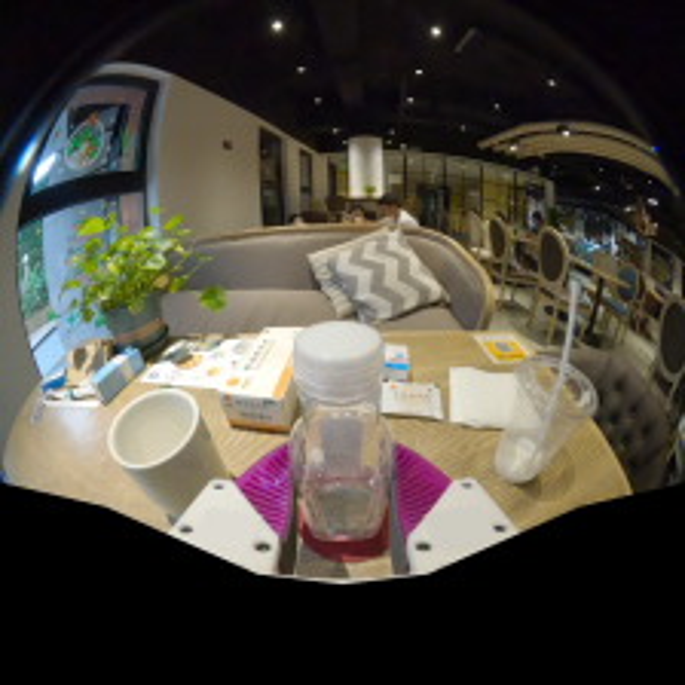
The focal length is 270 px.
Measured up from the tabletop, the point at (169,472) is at 86 millimetres.
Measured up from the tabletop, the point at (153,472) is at 92 millimetres.
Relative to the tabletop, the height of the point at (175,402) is 89 millimetres.
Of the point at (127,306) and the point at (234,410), the point at (127,306) is higher.
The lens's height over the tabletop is 222 millimetres.
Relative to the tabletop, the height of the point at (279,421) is 19 millimetres.
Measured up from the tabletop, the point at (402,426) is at 0 millimetres.
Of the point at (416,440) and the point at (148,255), the point at (148,255) is higher.
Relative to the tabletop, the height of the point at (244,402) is 41 millimetres.
